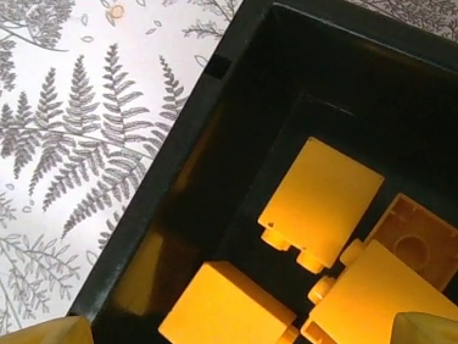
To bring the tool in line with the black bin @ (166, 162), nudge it left.
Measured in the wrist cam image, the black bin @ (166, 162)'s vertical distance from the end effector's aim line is 0.009m up.
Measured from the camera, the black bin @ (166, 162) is 0.144m away.
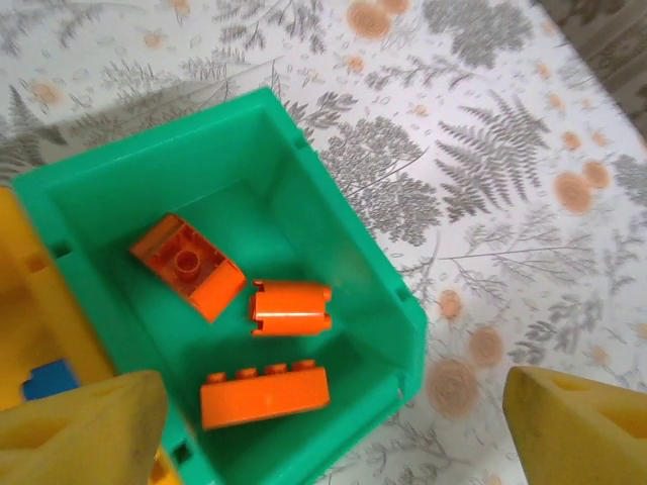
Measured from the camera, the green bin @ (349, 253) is 0.197m away.
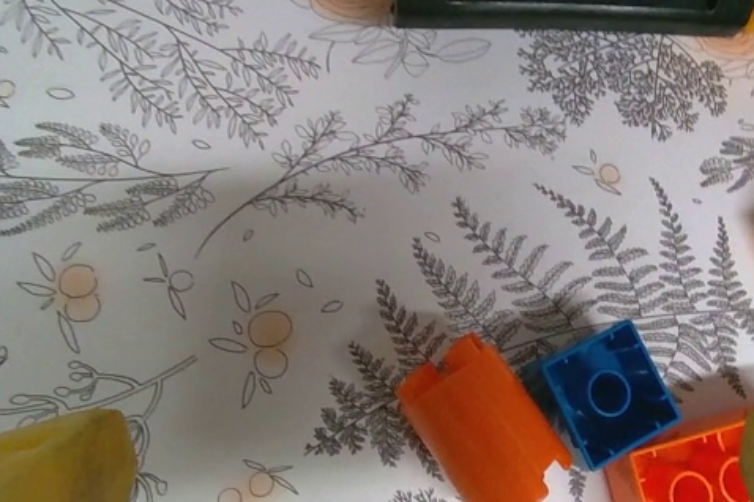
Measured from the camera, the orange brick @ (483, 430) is 0.160m away.
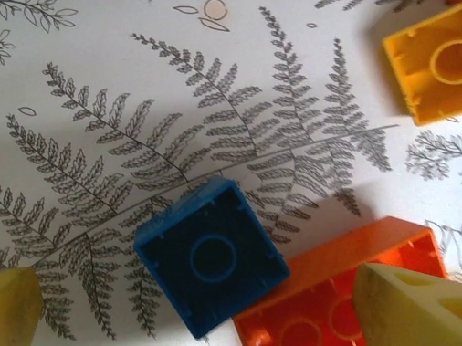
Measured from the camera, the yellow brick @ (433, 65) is 0.111m away.
